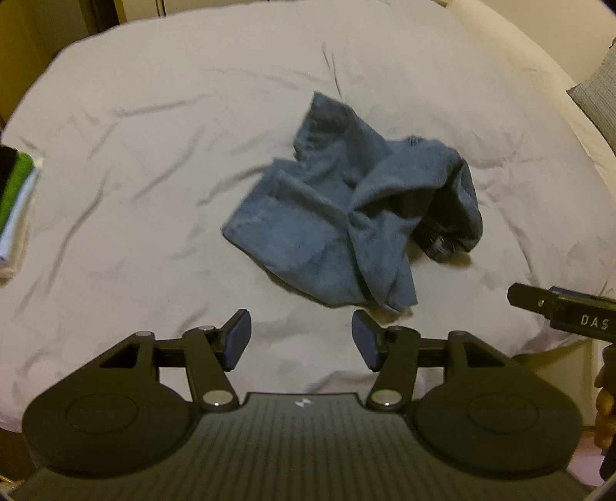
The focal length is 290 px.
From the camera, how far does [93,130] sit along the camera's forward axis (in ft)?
1.514

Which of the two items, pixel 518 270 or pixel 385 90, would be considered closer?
pixel 518 270

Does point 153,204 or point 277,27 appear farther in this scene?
point 277,27

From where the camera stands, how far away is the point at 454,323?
381mm

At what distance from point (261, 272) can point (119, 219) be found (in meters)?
0.253

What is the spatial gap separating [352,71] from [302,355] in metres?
0.616

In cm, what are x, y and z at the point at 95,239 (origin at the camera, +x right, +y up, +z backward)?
(-33.7, 1.4, -36.9)

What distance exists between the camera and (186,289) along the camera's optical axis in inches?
13.80

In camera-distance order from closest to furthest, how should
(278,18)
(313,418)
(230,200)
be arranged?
(313,418) < (230,200) < (278,18)

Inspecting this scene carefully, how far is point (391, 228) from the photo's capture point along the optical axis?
1.233ft

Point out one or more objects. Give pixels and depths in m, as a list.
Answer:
- crumpled blue-grey terry-cloth garment (347, 215): 0.388 m
- wrinkled white bed sheet (154, 135): 0.466 m

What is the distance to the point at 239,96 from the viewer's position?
521 millimetres

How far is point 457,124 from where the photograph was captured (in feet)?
1.677

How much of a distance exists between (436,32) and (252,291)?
2.940 ft

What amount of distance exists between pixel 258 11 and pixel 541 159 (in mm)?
971

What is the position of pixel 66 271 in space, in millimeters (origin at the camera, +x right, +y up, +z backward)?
(-386, -37, -339)

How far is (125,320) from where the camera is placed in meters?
0.322

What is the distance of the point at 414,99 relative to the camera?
0.531m
